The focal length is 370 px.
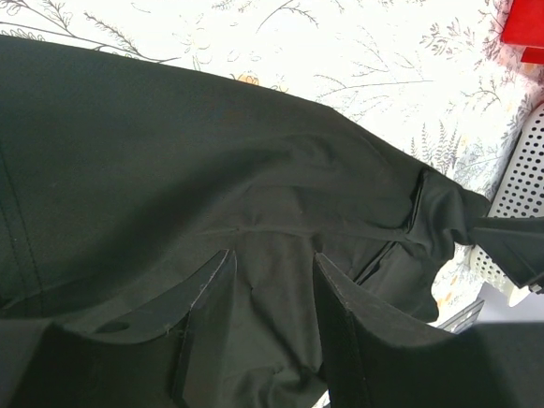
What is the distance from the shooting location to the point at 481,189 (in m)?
0.546

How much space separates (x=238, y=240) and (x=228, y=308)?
125 mm

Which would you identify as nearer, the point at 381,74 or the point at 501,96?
the point at 381,74

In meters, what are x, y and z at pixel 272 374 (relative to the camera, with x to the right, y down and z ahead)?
(0.000, 0.162, 0.343)

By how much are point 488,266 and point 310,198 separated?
1.542 ft

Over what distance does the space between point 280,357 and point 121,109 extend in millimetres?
267

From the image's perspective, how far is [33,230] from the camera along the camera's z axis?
16.8 cm

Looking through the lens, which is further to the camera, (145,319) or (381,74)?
(381,74)

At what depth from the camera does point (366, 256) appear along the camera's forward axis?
1.274 feet

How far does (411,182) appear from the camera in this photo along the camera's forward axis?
377mm

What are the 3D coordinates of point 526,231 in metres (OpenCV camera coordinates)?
(0.279, 0.030, 0.394)

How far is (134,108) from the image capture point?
0.583 feet

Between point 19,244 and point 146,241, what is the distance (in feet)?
0.200

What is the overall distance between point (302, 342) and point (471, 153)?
32.3cm

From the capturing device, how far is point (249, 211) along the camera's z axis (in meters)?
0.247

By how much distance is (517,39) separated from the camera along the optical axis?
38.8 cm

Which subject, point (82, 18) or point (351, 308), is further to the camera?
point (82, 18)

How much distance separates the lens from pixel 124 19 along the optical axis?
165mm

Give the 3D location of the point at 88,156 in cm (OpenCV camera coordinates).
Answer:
(-8.6, -2.2, 17.3)

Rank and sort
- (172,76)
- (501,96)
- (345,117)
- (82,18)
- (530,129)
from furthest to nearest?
(530,129) > (501,96) > (345,117) > (172,76) > (82,18)

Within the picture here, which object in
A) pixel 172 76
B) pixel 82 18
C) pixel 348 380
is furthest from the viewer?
pixel 172 76

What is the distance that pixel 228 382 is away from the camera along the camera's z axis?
0.313 m

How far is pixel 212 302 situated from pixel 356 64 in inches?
9.06
